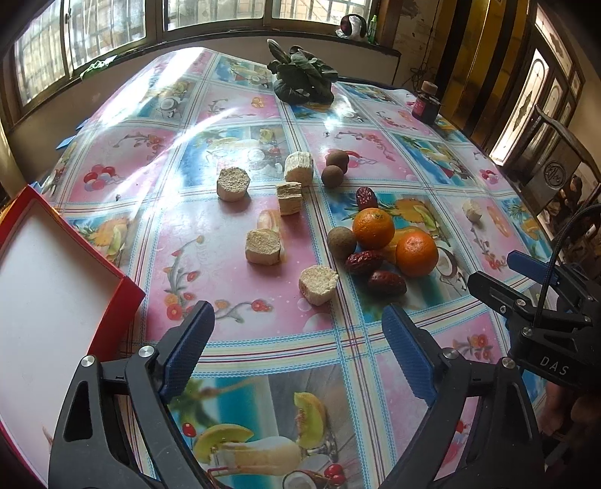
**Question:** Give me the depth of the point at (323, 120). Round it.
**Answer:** 31 centimetres.

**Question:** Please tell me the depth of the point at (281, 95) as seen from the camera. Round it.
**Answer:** 34 centimetres.

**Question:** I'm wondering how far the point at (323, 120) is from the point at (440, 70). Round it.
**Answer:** 138 centimetres.

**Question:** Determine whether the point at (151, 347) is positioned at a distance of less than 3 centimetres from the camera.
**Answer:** No.

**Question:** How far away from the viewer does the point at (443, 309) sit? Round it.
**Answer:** 15 centimetres.

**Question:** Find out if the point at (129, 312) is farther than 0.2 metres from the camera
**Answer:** No.

